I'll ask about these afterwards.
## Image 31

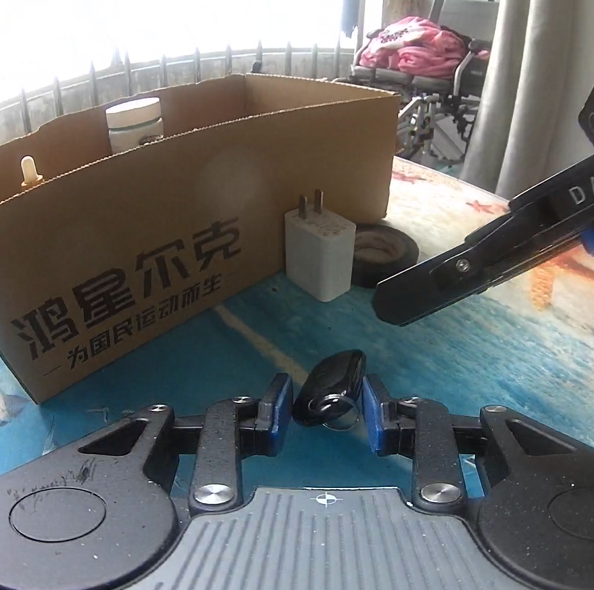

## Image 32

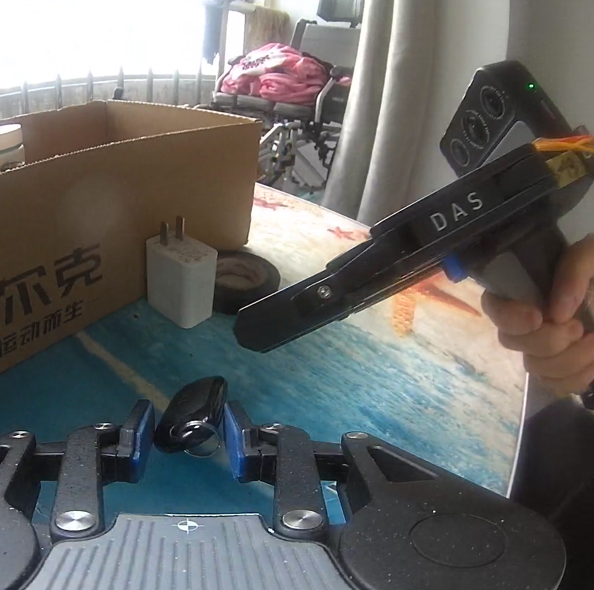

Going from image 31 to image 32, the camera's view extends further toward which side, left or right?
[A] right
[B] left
A
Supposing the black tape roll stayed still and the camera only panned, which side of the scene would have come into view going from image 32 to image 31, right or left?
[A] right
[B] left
B
